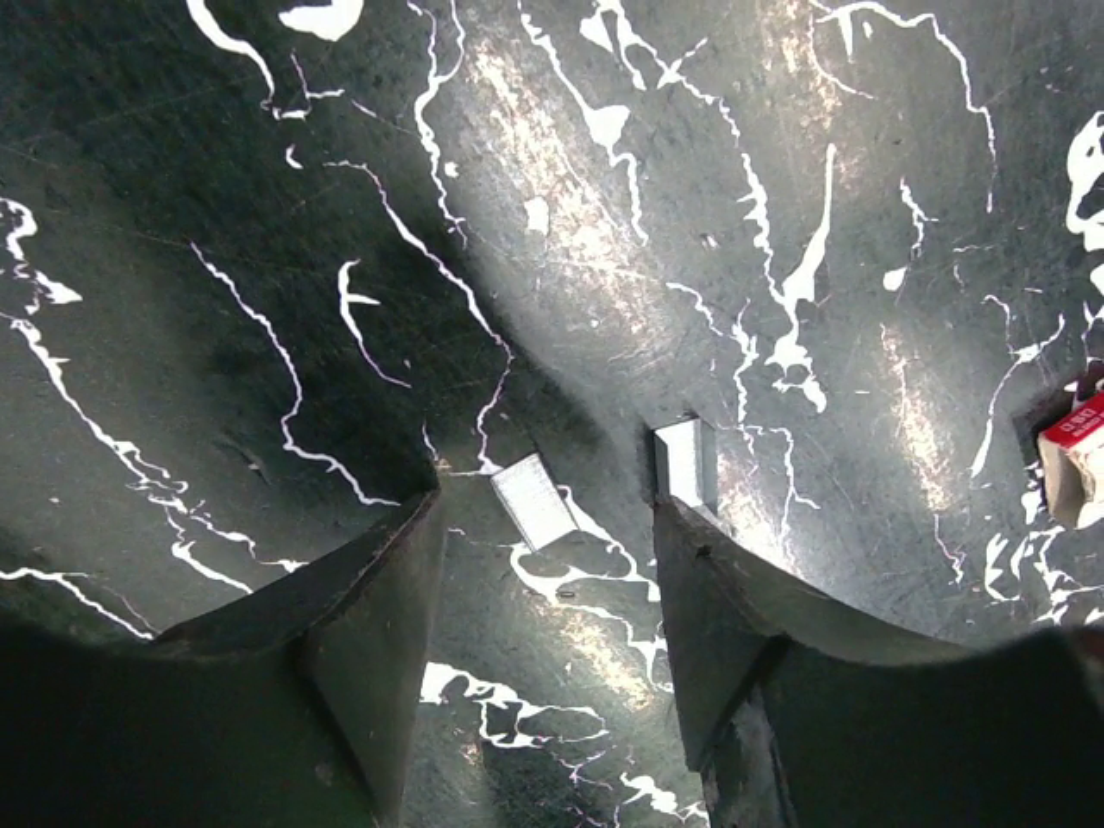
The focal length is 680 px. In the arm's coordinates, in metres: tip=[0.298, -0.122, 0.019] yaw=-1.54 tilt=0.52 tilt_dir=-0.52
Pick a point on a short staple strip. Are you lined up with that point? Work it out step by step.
Short staple strip: at (537, 501)
Where the gripper would land: (534, 487)
Error right in the picture: about 0.001 m
Error up in the picture: about -0.004 m
Picture right, in the arm's axes = (cos(yaw), sin(yaw)) = (cos(-1.54), sin(-1.54)) = (0.031, -1.000)
Picture up, in the arm's axes = (-sin(yaw), cos(yaw)) = (1.000, 0.031)
Move = error right * picture right + error up * picture up = 0.001 * (0.031, -1.000) + (-0.004) * (1.000, 0.031) = (-0.004, -0.001) m
Goal = tip + move = (0.298, -0.122) + (-0.004, -0.001) = (0.294, -0.123) m
Length of the move = sqrt((-0.004)^2 + (-0.001)^2) = 0.004 m
Lined up (within 0.02 m)? 0.004 < 0.02, so yes
